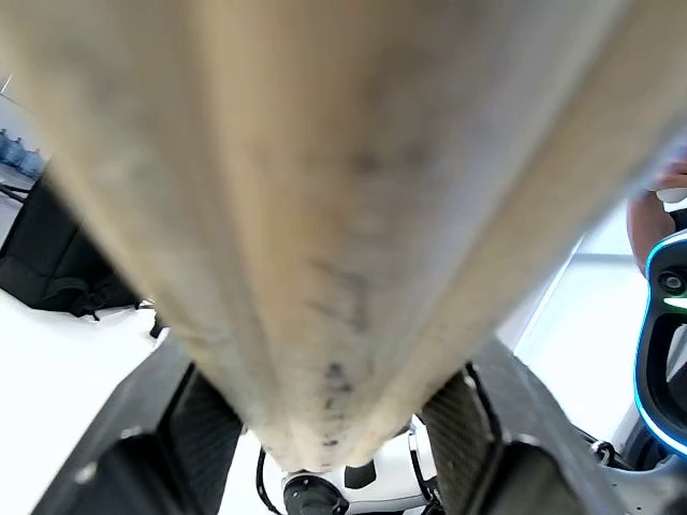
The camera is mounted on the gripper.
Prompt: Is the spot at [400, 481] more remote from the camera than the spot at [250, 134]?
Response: Yes.

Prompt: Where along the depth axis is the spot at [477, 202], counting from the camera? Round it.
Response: Roughly 0.04 metres.

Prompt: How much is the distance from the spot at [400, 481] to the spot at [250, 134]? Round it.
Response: Roughly 0.32 metres.

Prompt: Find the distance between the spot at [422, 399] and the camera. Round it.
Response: Roughly 0.07 metres.

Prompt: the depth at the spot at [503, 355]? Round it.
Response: Roughly 0.06 metres.

